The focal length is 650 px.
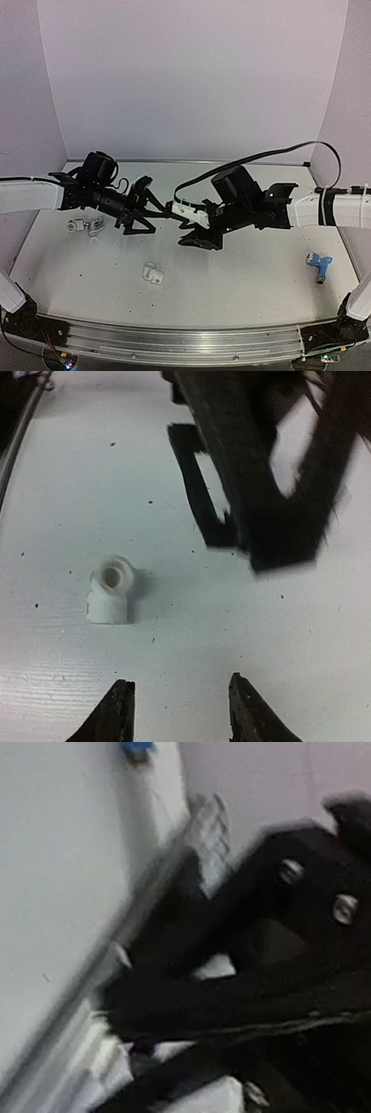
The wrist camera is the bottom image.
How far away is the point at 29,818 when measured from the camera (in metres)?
0.411

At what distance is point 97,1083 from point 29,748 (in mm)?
277

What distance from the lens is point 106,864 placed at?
53.8cm

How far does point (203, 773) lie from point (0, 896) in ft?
1.356

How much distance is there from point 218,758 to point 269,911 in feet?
1.914

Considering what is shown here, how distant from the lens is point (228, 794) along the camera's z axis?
74.9 cm

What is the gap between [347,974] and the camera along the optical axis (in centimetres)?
14.2

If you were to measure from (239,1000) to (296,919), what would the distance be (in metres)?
0.040

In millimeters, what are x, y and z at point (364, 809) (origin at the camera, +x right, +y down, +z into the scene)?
(53, -34, 184)

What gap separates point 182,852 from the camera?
678 mm

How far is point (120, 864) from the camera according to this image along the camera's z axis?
0.566 metres

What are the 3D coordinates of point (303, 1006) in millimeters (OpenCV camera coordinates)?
(27, 17, 143)

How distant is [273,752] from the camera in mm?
706

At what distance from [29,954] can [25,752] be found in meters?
0.136

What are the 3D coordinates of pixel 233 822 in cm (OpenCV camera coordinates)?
(5.9, -12.5, 77.0)

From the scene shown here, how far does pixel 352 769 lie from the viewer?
2.278ft

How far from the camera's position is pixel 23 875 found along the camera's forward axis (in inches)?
16.13
